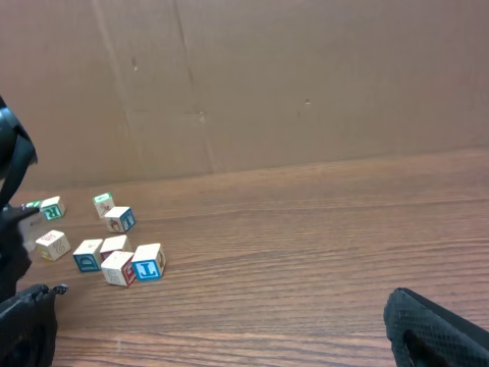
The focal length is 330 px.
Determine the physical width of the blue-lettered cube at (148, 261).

Just about 3.7 cm.

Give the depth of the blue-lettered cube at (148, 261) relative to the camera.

38.5 cm or so.

